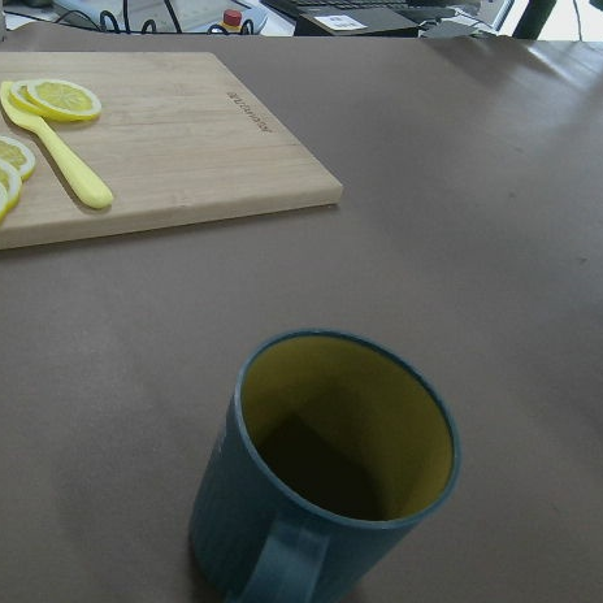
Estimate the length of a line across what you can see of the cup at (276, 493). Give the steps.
True size ≈ 12.1 cm
Opposite edges: (199, 566), (412, 368)
Size in pixels = √((412 - 199)² + (566 - 368)²) = 291 px
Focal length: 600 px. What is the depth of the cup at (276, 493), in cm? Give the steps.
Distance from the camera = focal length × true size / size in pixels = 600 × 12.1 / 291 = 24.9 cm
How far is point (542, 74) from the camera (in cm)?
86.8
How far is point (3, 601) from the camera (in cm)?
23.4
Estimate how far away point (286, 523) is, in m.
0.189
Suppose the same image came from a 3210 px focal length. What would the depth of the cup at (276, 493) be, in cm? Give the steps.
Distance from the camera = focal length × true size / size in pixels = 3210 × 12.1 / 291 = 133.5 cm
